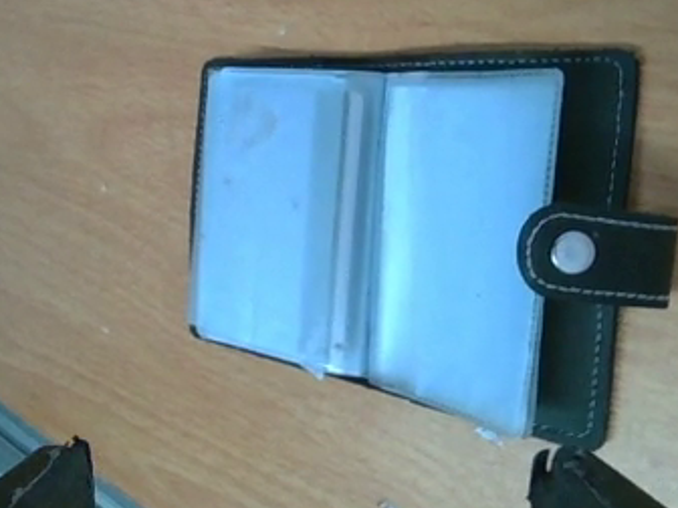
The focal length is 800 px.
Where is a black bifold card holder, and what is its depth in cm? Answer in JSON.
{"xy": [418, 232], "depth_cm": 23.0}
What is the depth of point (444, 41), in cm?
23.4
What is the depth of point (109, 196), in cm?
33.7
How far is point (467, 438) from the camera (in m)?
0.233
